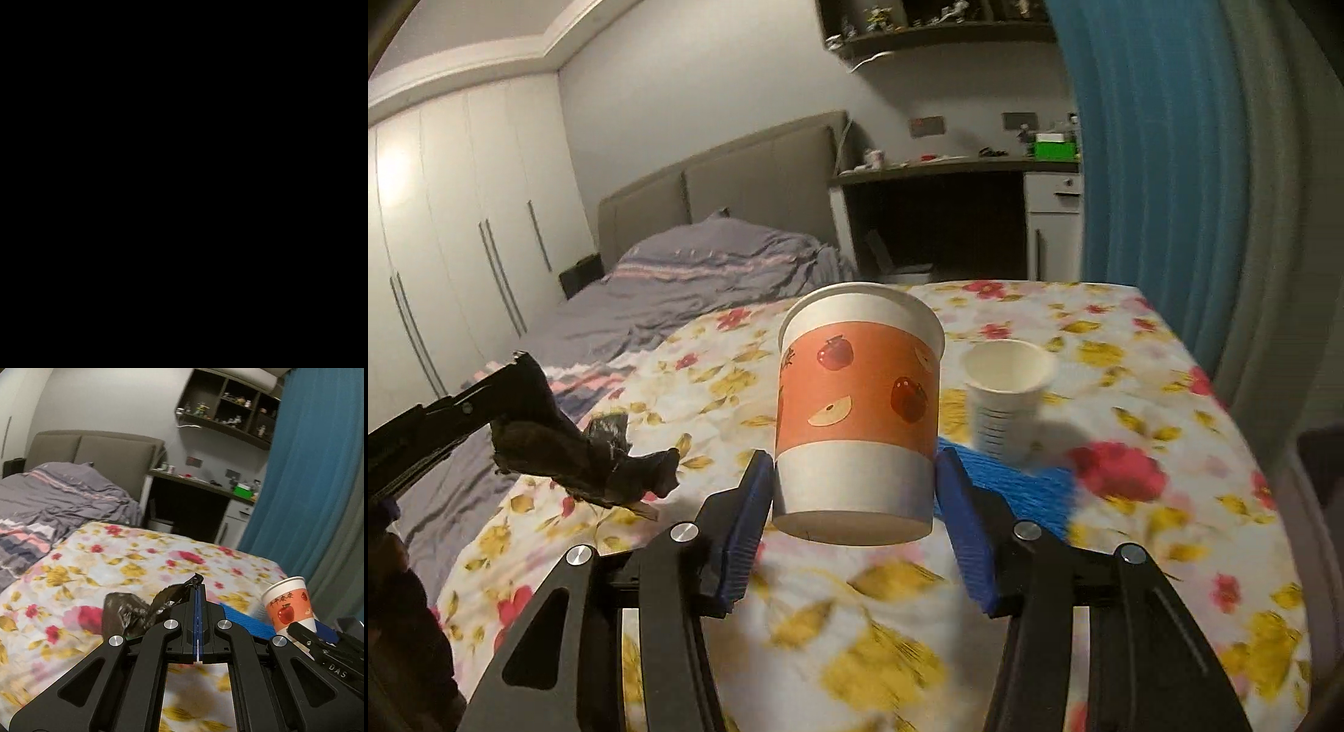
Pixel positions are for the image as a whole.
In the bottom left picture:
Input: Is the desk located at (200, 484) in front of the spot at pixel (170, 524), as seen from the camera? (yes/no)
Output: Yes
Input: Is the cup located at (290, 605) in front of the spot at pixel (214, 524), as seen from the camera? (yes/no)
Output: Yes
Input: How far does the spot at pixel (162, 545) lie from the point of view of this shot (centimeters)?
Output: 57.9
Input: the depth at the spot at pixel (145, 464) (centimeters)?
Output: 151.6
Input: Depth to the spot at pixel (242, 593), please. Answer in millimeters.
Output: 455
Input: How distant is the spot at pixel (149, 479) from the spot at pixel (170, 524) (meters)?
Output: 0.510
